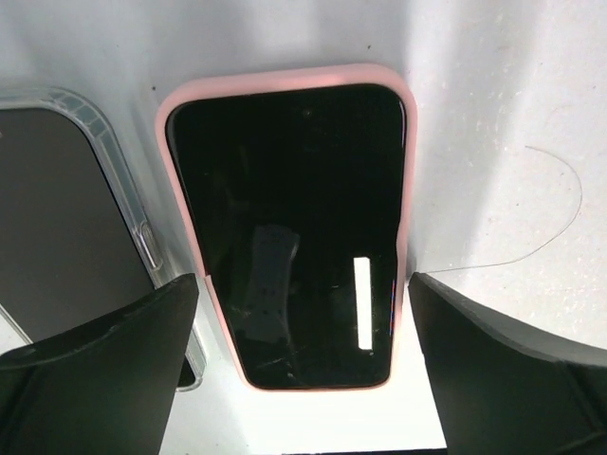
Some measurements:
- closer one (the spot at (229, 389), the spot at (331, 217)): the spot at (331, 217)
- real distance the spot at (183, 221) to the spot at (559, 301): 16.9 centimetres
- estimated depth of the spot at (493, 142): 12.5 centimetres
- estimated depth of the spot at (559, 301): 16.9 centimetres
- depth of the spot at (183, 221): 13.3 centimetres
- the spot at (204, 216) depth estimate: 13.1 centimetres
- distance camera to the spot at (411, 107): 11.0 centimetres
